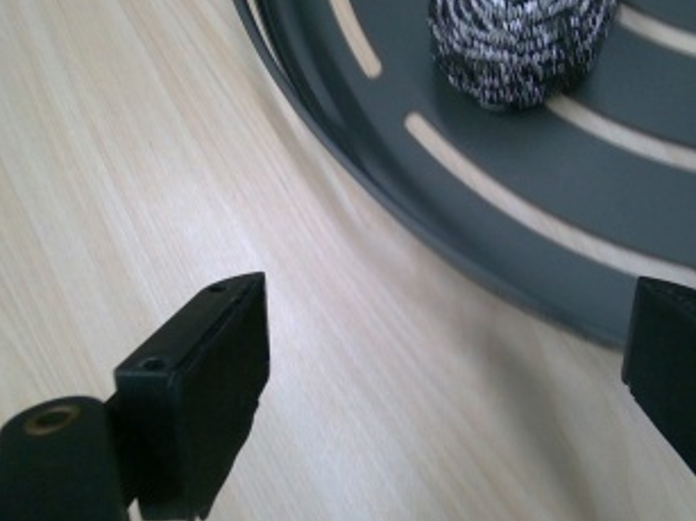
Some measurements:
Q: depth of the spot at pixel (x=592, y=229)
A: 16.2 cm
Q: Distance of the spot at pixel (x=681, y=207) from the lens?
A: 15.5 cm
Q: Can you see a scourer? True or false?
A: True
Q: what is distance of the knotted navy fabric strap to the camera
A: Not found
